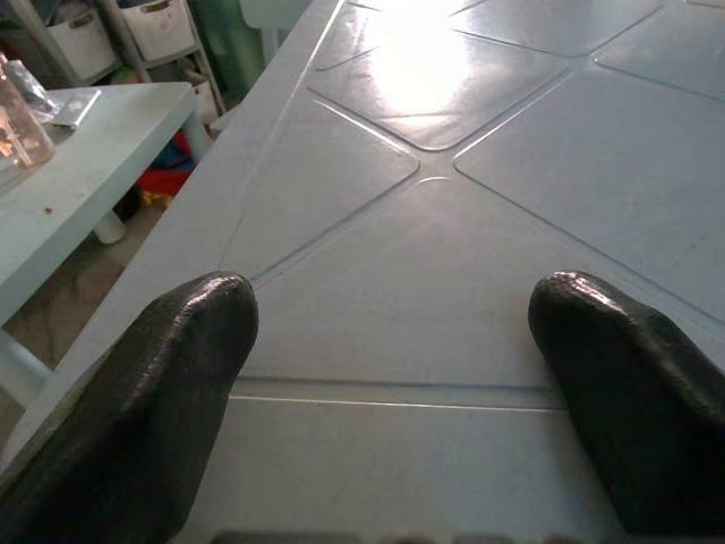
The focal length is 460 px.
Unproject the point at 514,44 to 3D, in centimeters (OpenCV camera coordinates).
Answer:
(7.4, -11.1, 22.2)

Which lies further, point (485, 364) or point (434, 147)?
point (434, 147)

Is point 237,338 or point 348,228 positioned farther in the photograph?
point 348,228

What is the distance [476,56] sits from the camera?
219 mm

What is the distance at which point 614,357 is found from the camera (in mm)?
74

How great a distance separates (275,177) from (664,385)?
0.430 feet

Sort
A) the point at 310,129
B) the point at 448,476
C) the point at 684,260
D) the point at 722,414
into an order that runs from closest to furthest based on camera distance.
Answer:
the point at 722,414 → the point at 448,476 → the point at 684,260 → the point at 310,129

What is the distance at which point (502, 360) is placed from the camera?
101 millimetres

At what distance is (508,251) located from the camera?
124 millimetres

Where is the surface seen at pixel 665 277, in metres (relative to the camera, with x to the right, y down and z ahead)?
(0.075, 0.001, 0.112)

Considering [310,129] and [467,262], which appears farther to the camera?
[310,129]

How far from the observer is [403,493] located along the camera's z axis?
84 millimetres

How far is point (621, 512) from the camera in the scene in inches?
2.93

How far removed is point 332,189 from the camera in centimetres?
15.3

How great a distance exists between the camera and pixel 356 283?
4.78 inches

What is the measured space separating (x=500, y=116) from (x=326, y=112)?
7.1 centimetres

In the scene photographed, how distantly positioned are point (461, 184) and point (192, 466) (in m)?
0.111

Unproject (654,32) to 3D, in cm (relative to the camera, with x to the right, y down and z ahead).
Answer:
(13.7, -11.2, 21.3)

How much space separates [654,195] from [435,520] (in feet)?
0.365

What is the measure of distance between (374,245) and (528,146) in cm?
7.0

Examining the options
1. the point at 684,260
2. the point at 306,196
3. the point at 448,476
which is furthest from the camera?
the point at 306,196

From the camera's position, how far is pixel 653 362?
6.7cm

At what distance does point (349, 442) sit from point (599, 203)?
0.325 ft
